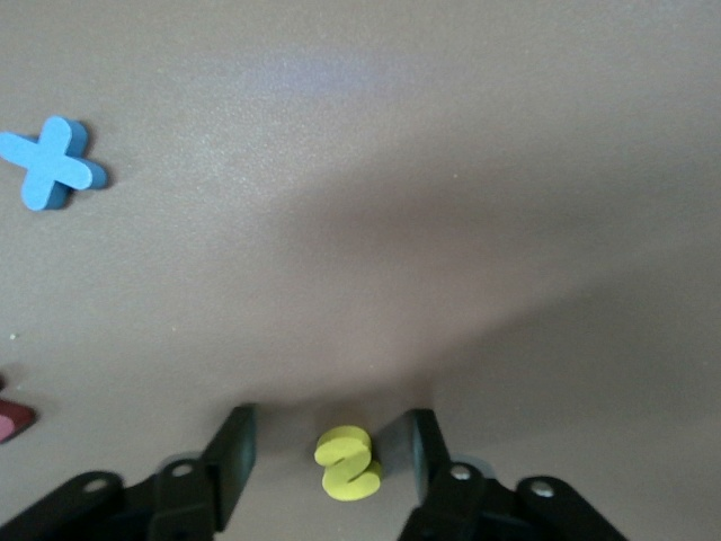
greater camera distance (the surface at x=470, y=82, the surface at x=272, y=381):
The surface at x=272, y=381.
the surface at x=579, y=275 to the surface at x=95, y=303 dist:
6.4 inches.
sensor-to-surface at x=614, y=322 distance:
5.6 inches.
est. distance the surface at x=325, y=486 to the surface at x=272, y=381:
1.6 inches.
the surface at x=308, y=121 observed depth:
5.3 inches.
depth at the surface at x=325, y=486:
5.8 inches.
